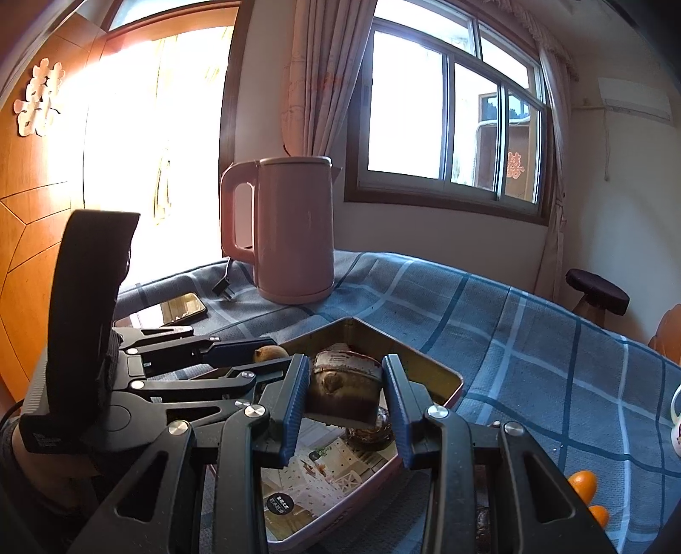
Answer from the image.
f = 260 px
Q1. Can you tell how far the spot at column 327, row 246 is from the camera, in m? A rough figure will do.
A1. 0.42 m

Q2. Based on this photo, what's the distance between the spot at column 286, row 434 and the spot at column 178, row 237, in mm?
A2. 1579 mm

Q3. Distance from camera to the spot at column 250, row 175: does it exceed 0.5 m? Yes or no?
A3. no

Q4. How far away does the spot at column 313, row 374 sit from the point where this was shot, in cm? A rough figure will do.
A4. 11 cm

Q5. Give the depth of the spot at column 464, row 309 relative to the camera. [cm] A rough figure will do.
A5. 35 cm

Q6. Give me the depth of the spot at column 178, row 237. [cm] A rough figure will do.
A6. 128 cm

